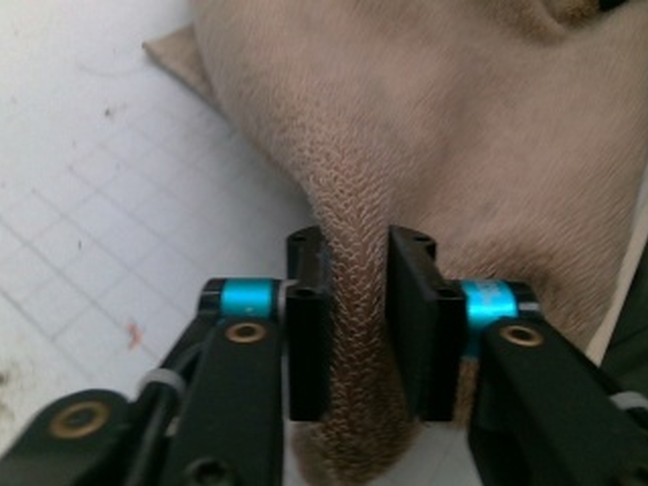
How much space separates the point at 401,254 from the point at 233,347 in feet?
0.139

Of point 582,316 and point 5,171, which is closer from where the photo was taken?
point 582,316

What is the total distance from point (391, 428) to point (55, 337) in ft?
0.448

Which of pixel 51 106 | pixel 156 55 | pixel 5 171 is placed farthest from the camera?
pixel 156 55

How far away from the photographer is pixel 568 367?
0.207 ft

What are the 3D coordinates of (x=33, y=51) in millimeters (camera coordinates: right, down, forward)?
(-185, -122, 270)

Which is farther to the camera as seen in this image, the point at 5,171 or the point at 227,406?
the point at 5,171

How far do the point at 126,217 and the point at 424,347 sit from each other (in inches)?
6.55

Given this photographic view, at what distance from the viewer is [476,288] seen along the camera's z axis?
83mm

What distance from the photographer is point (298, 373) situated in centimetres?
7.7

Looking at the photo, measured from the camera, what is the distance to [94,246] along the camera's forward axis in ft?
0.625

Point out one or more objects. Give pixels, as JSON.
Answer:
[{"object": "towel", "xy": [452, 122]}]

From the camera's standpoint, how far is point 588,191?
153 mm

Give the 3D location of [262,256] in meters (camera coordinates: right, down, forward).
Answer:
(-0.027, 0.006, 0.191)

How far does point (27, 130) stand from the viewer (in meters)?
0.230

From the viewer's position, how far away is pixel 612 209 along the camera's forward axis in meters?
0.150

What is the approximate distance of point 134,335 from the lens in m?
0.168

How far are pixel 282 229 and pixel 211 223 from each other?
3.3 centimetres
